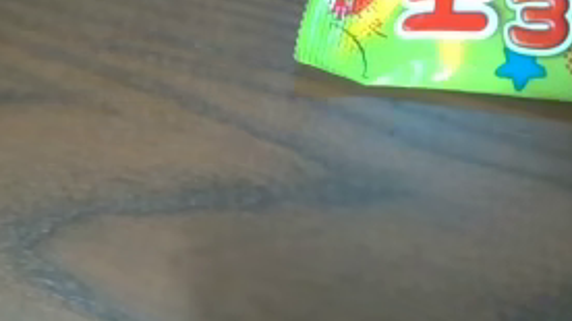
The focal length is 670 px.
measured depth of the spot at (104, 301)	18.0 centimetres
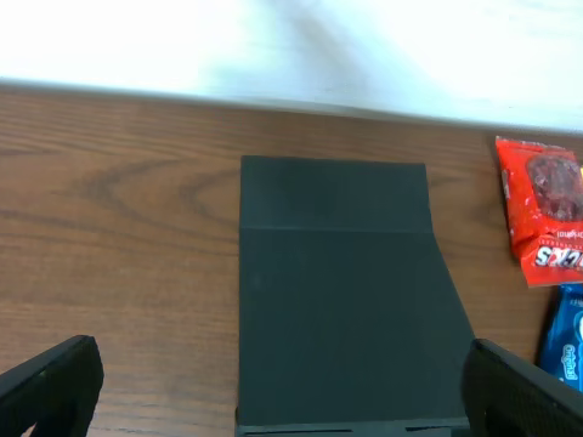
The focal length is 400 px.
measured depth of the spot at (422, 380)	30.7 centimetres
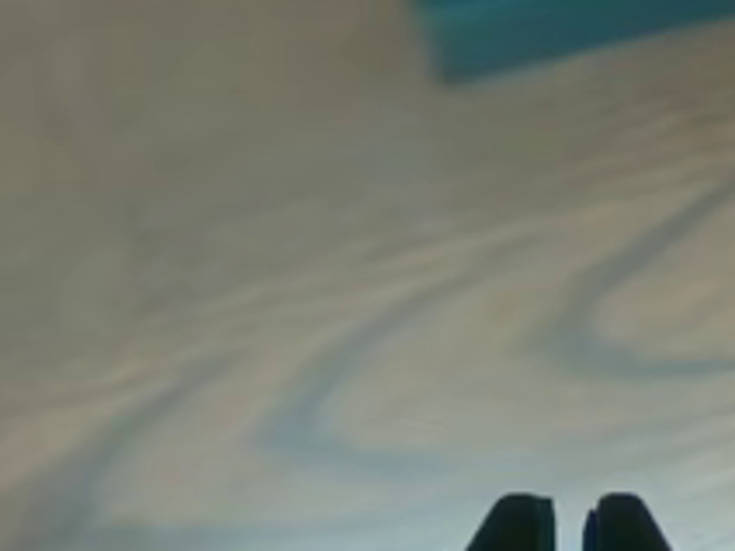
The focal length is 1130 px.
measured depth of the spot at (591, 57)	44.6 centimetres
